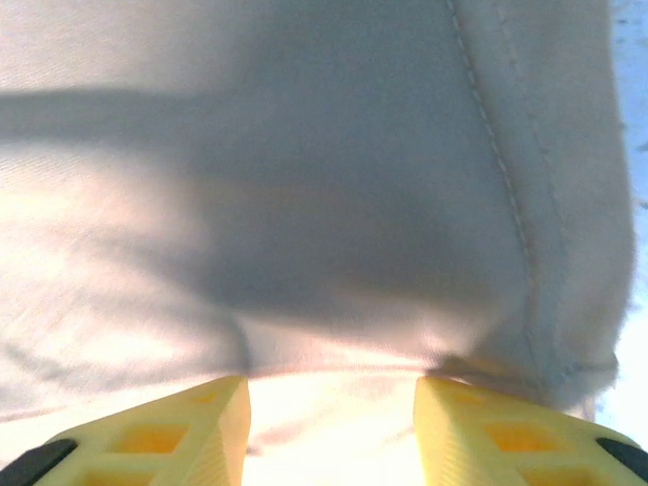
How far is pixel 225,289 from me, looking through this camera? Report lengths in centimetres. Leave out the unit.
10
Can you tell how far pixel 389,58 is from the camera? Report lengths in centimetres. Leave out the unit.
7
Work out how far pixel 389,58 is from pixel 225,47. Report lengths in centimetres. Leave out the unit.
3
